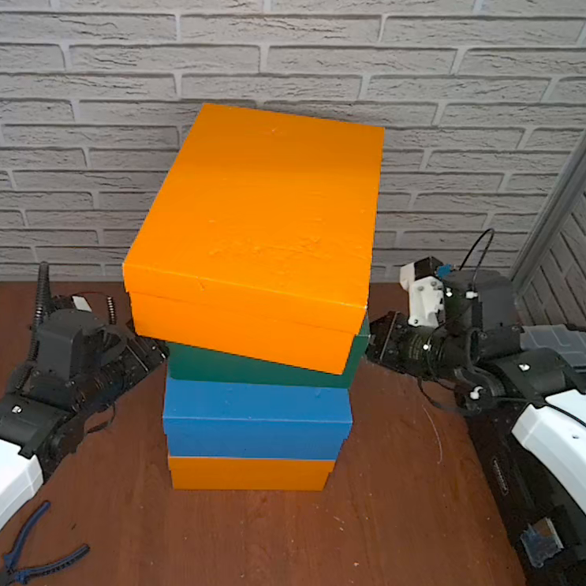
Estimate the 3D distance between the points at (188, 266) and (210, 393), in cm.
23.7
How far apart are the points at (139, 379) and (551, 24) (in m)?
0.818
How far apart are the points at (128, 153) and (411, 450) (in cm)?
72.9
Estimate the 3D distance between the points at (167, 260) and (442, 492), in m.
0.635
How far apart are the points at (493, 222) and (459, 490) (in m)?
0.561
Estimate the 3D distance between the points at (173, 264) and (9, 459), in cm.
24.3
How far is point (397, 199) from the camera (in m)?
1.124
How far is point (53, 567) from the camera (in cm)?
84.5
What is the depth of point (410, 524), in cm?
89.9
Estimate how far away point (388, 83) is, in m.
0.939
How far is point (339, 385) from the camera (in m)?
0.768
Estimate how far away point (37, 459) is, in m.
0.523
